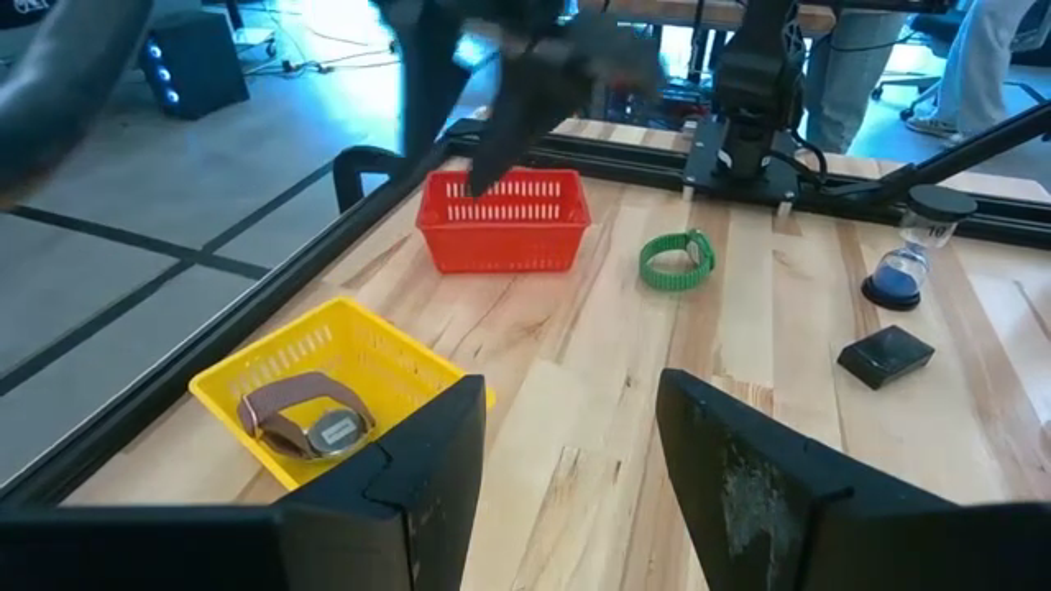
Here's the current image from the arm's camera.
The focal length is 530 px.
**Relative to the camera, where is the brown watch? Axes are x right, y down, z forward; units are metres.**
-0.119, 0.083, 0.324

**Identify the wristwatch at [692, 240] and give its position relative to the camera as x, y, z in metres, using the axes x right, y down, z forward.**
0.154, -0.057, 0.503

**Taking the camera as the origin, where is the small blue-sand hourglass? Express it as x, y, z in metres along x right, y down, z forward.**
0.328, -0.075, 0.419

